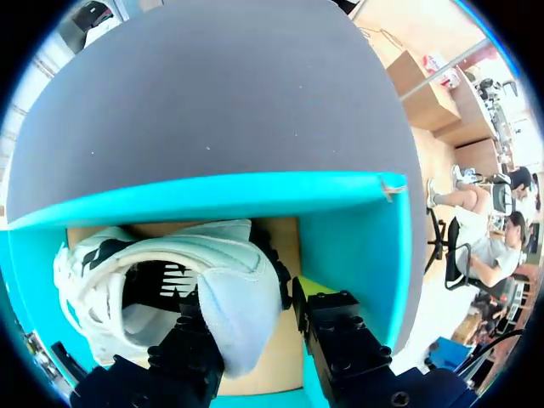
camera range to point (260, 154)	18.8 cm
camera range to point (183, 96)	17.8 cm
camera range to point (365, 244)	7.1 cm
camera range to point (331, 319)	6.8 cm
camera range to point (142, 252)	7.1 cm
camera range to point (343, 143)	20.2 cm
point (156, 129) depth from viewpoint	17.3 cm
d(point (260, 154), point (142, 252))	15.1 cm
